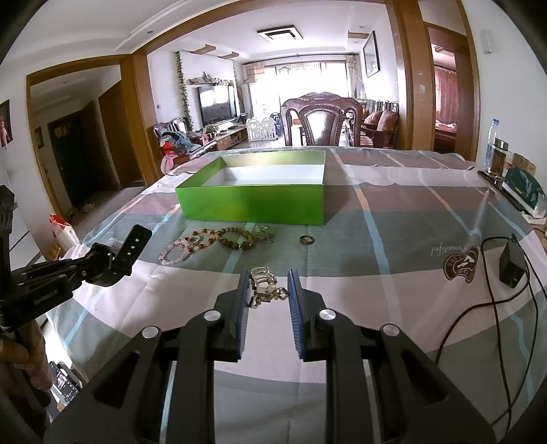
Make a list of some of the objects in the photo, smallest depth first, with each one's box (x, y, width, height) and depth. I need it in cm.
1. brown ring: [299, 235, 17, 11]; 31.2 cm
2. green box: [175, 150, 150, 75]; 31.5 cm
3. brown beaded bracelet: [216, 227, 41, 24]; 31.7 cm
4. carved wooden chair: [281, 92, 82, 54]; 99.6 cm
5. carved wooden chair: [359, 102, 40, 46]; 219.3 cm
6. carved wooden chair: [152, 122, 21, 20]; 277.9 cm
7. carved wooden chair: [171, 117, 17, 16]; 332.9 cm
8. flat screen television: [198, 85, 39, 42]; 437.4 cm

